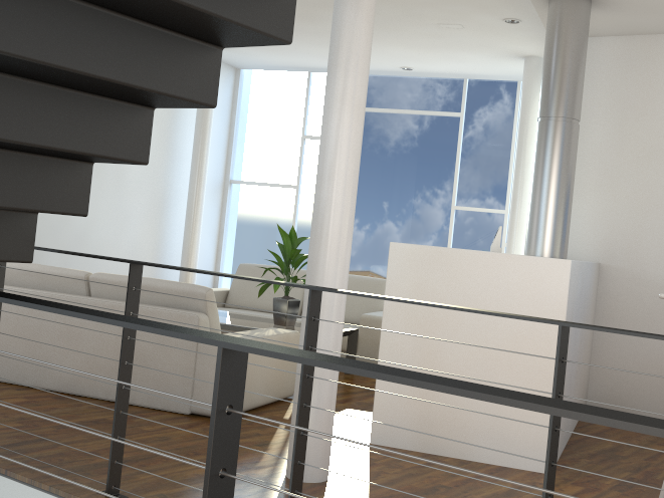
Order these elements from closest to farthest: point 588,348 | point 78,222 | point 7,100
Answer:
point 7,100, point 588,348, point 78,222

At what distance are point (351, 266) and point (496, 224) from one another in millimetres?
1449

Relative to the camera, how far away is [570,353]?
3787mm

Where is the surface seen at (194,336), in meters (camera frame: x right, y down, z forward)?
(-0.16, 0.11, 1.09)

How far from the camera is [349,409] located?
4425mm

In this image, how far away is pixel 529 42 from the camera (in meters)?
6.44

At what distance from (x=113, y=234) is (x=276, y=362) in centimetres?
334

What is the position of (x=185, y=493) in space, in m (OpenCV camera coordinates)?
(-0.45, 0.76, 2.83)

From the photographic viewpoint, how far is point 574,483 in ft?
11.0

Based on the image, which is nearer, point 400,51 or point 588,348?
point 588,348

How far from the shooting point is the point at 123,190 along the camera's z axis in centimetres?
733

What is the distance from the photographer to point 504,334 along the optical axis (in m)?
3.54

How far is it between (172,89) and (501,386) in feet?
6.21

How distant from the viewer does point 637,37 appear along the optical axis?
511 centimetres

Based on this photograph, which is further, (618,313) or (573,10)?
(618,313)

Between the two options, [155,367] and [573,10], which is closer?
[155,367]

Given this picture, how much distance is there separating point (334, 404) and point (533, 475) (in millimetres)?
904

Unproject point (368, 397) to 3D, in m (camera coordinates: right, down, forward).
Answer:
(0.20, 0.80, 4.81)

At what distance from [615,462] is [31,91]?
2791mm

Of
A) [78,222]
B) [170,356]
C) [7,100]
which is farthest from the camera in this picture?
[78,222]

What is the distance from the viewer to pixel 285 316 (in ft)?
17.3

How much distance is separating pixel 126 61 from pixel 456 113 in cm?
620

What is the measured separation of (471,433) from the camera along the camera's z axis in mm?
3574
